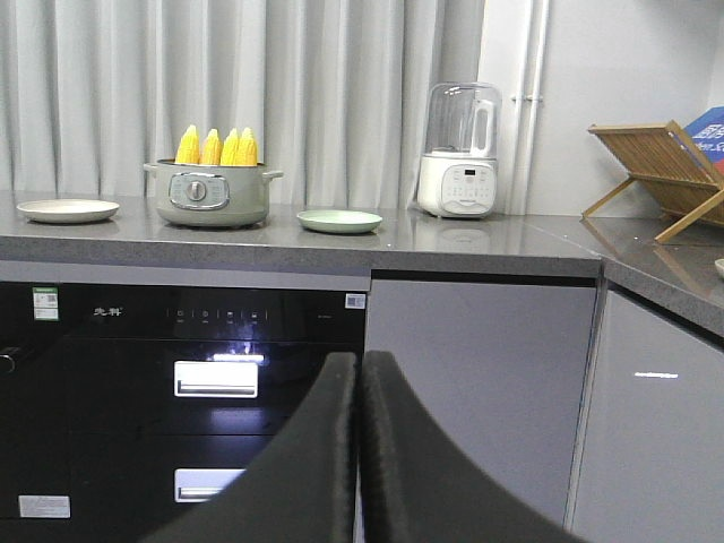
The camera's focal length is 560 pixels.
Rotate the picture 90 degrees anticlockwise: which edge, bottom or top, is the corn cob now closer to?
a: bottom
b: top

a

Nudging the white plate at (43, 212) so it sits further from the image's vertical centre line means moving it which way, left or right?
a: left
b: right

a

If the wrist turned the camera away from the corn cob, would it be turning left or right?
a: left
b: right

b

